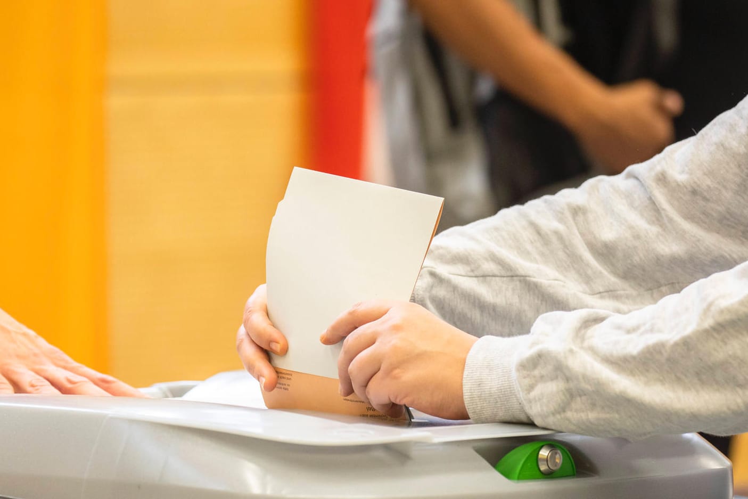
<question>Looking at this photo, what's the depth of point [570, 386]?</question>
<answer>Roughly 99.9 centimetres.</answer>
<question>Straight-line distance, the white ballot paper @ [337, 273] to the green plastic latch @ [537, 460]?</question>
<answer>Roughly 23.3 centimetres.</answer>
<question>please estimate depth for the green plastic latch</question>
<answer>Roughly 101.0 centimetres.</answer>
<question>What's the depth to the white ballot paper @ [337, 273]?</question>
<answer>Roughly 109.4 centimetres.</answer>
